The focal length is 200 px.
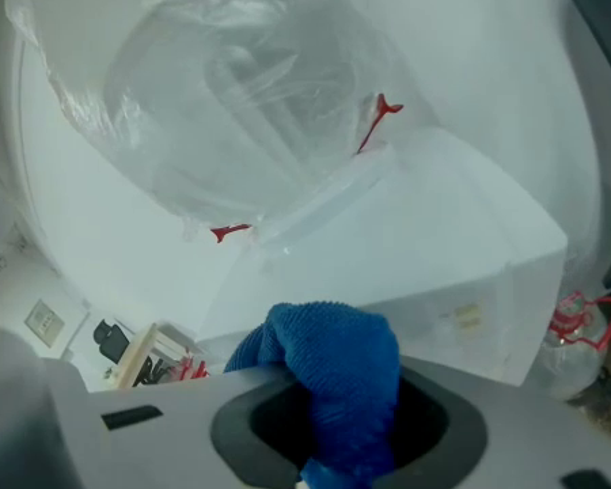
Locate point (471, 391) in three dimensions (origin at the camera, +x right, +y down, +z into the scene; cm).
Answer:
(5.7, 5.4, 4.8)

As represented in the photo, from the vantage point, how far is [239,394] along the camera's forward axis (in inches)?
2.52

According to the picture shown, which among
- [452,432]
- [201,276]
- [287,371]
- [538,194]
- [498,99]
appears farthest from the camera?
[201,276]

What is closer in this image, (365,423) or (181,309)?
(365,423)

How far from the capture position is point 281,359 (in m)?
0.09

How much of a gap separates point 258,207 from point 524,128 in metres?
0.37

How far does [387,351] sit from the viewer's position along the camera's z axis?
0.07 m

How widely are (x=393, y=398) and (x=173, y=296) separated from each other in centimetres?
103.0

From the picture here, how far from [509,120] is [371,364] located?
0.36 meters

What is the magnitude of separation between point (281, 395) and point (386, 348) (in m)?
0.04

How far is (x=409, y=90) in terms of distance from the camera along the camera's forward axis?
21.0 cm

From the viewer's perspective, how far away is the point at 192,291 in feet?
2.45

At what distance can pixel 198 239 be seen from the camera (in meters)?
0.52

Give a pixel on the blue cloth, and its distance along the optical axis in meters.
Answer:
(331,386), 0.063 meters

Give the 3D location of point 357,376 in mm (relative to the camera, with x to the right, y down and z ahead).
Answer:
(17, 47, 63)

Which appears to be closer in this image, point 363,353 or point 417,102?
point 363,353

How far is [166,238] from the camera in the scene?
0.57 metres

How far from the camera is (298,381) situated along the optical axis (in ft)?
0.23
